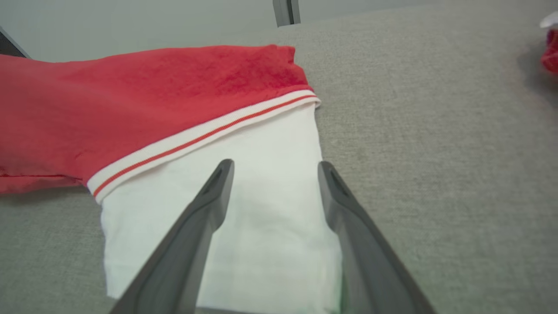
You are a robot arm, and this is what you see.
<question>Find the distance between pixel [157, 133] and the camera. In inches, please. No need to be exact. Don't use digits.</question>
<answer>six inches</answer>
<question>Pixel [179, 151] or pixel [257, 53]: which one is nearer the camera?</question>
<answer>pixel [179, 151]</answer>
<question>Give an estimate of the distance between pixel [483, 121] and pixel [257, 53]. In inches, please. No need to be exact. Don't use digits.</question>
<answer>six inches</answer>
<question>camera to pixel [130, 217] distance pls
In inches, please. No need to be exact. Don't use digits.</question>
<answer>five inches</answer>
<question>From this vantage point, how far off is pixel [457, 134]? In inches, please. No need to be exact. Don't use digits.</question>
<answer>five inches</answer>
